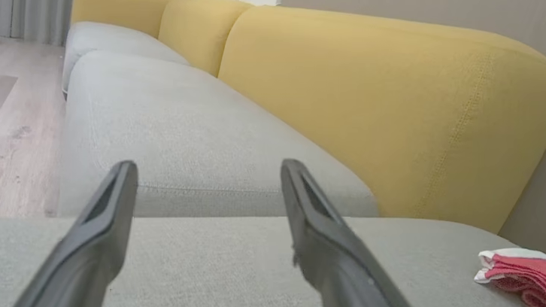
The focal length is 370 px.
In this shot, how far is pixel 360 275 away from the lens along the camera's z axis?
7.5 cm

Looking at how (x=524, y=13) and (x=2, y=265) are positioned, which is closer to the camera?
(x=2, y=265)

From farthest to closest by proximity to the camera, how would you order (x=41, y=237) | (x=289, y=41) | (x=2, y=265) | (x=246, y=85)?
1. (x=246, y=85)
2. (x=289, y=41)
3. (x=41, y=237)
4. (x=2, y=265)

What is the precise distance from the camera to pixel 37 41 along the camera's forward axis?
2.859m

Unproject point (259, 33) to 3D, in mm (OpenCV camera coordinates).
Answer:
(-49, -442, 1358)

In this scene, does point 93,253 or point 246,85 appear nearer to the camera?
point 93,253

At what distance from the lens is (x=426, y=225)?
0.608 meters

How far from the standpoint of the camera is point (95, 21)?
7.840ft

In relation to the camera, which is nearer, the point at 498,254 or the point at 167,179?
the point at 498,254

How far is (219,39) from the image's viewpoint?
1640mm

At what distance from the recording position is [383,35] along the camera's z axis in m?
0.899

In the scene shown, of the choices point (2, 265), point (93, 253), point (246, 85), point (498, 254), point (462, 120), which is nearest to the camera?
point (93, 253)

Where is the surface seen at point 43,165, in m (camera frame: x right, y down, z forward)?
(-0.739, 0.040, 1.089)

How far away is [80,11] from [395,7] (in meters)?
2.110

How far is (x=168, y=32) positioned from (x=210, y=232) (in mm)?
2201

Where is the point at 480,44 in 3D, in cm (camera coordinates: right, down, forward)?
(37.9, -20.3, 74.1)

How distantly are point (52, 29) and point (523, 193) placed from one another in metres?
3.416

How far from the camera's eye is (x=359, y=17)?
3.453 feet

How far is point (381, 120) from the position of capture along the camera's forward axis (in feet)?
2.772

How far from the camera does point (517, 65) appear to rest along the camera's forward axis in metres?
0.729

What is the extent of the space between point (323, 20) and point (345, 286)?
1.112m

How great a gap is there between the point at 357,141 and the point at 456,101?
0.220 metres

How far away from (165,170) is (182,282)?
290 millimetres
